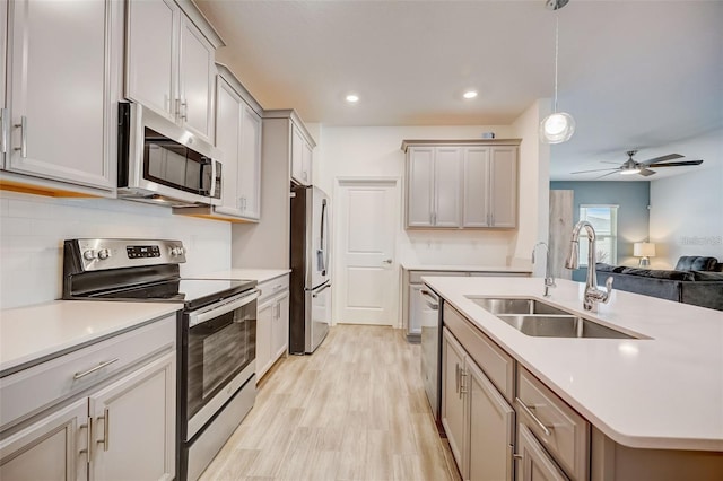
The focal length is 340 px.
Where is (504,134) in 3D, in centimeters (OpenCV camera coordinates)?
(195, -144, 456)

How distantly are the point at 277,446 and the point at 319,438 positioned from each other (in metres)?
0.25

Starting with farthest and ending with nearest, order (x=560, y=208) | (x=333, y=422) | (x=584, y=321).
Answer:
(x=560, y=208), (x=333, y=422), (x=584, y=321)

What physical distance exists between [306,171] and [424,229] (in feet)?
5.78

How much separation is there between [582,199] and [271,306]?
8.25 meters

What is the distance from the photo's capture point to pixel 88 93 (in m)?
1.39

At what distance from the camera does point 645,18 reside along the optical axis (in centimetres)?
240

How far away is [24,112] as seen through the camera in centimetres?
114

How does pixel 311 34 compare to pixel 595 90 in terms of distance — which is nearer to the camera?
pixel 311 34

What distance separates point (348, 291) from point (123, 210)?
3.16m

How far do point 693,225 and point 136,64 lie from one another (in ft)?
31.6

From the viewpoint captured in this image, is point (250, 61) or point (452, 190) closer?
point (250, 61)

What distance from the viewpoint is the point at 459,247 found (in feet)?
15.1

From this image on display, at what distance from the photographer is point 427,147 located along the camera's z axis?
4.35 m

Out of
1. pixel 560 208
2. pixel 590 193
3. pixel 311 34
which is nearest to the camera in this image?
pixel 311 34

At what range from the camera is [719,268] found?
6207mm

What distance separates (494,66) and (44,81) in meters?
3.16

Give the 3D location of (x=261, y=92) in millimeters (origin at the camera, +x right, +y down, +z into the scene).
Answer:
(-1120, -1665, 3756)

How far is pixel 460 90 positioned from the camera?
3.56 m

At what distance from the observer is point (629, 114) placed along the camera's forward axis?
426 centimetres

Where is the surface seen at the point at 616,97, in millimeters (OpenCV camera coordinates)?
(2843, -1595, 3740)

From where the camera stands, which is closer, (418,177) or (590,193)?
(418,177)

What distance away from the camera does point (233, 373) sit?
2021 mm
